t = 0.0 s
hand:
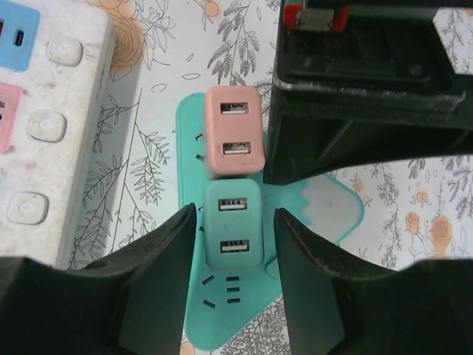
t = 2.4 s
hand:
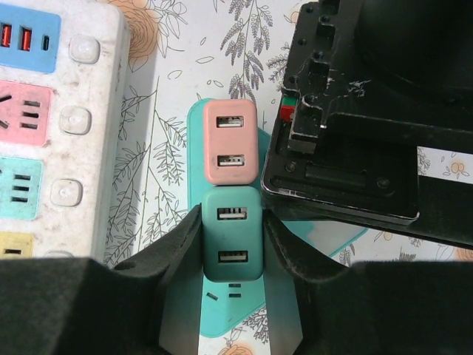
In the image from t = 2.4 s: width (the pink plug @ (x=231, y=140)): 2.4 cm
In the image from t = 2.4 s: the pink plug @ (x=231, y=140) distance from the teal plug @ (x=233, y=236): 4.1 cm
